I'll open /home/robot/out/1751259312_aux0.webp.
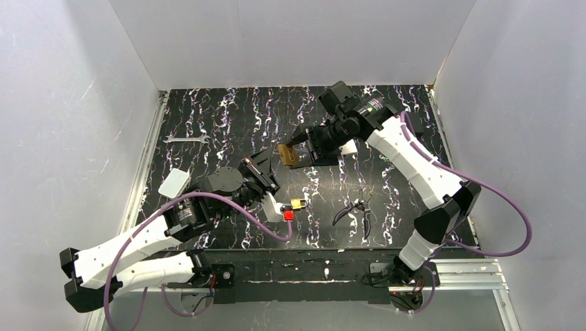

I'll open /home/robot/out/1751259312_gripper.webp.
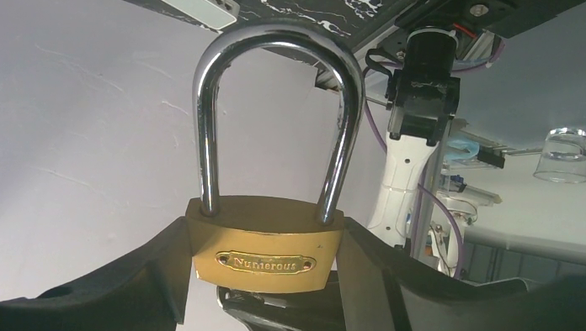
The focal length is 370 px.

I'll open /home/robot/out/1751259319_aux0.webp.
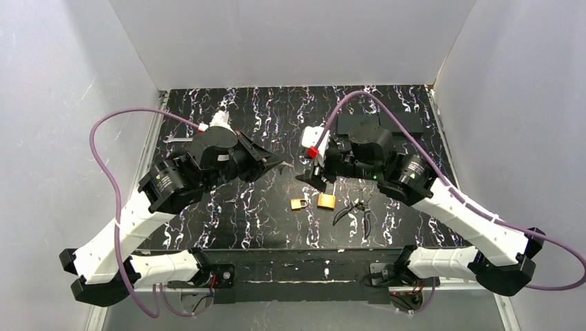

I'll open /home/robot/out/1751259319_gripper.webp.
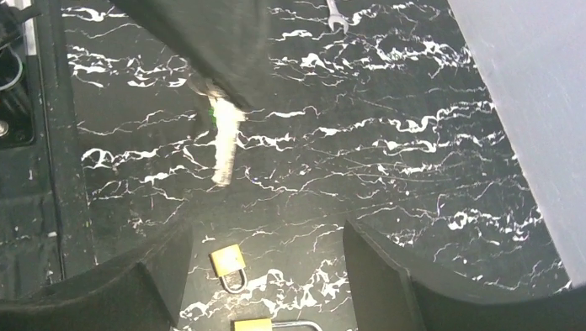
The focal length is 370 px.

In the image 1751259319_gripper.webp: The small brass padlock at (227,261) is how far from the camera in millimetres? around 442 mm
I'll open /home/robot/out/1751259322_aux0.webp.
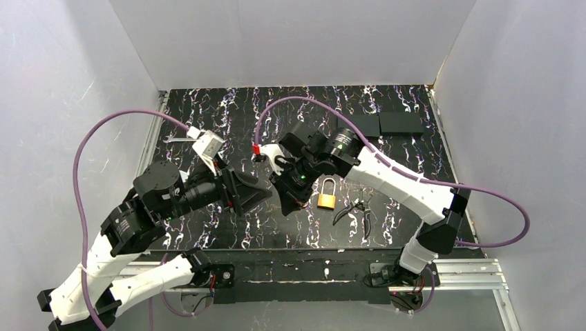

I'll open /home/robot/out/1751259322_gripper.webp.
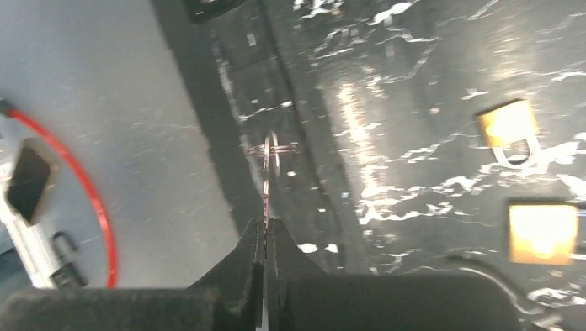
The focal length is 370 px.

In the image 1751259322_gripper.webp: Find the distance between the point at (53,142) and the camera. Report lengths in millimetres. around 525 mm
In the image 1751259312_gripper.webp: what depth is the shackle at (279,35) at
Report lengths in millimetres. around 94 mm
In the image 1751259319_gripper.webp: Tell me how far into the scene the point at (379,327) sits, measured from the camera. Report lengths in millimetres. around 99 mm
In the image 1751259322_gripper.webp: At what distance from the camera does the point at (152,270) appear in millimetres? around 524 mm
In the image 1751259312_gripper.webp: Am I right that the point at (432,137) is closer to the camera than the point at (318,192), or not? yes
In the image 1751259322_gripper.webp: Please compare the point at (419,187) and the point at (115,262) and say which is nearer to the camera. the point at (419,187)
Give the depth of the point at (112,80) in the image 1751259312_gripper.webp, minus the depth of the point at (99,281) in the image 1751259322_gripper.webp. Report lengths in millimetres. 96 mm
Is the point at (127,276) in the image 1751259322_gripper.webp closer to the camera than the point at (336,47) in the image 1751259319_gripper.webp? yes
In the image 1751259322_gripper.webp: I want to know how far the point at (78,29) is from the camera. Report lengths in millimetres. around 463 mm
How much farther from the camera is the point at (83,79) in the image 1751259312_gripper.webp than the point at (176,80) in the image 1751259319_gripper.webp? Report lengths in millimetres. 135 mm
